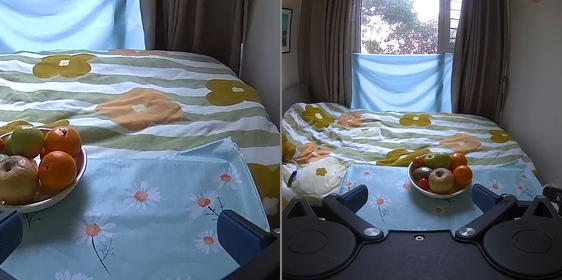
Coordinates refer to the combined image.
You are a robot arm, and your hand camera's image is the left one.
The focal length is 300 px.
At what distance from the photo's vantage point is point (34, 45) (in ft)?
5.461

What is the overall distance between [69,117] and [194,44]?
0.921 meters

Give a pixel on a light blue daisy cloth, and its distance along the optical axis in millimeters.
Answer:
(145, 199), 463 millimeters

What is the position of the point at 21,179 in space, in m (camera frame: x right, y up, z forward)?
(-0.163, -0.055, 0.398)

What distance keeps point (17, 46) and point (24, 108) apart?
83.9 cm

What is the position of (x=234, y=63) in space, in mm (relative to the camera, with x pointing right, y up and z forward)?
(518, 412, 1565)

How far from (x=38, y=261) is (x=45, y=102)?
2.556ft

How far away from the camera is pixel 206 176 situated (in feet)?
1.677

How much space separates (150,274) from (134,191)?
0.495 feet

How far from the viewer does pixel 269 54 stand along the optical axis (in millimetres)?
1236

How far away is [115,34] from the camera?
1.708 metres

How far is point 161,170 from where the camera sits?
0.519 meters

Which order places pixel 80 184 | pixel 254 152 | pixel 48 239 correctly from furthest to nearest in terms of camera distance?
pixel 254 152, pixel 80 184, pixel 48 239

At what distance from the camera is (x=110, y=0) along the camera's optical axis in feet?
5.222

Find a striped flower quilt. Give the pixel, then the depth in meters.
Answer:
(72, 94), 1.097 meters

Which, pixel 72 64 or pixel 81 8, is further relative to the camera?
pixel 81 8

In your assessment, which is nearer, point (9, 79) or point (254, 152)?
point (254, 152)

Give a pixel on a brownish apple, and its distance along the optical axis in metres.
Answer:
(13, 180), 0.393 metres

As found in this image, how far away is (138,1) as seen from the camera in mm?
1615

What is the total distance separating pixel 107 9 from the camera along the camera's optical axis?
5.317 feet
